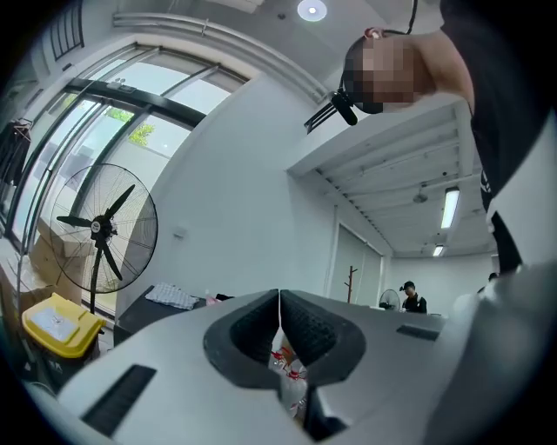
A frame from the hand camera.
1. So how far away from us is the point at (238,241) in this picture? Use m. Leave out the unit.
1.35
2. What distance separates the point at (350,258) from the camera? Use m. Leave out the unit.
2.79
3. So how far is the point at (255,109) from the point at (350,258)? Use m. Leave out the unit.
3.51
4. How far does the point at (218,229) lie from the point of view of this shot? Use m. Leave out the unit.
1.24
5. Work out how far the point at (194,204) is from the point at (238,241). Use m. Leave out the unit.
0.57
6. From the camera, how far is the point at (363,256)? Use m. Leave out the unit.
3.25
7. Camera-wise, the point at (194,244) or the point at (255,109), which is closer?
point at (194,244)
